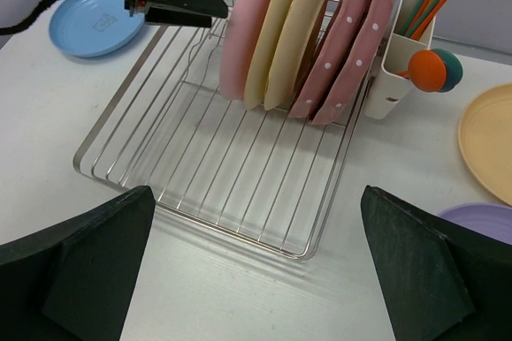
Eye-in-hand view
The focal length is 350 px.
- How far is the dish rack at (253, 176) from the end of the gripper fingers?
- approximately 345 mm
- Could you tell me how far to the left or right the lavender plate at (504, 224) is from the fingers?
- right: 303 mm
- What's the approach distance from the fingertips to the lavender plate?
- approximately 122 mm
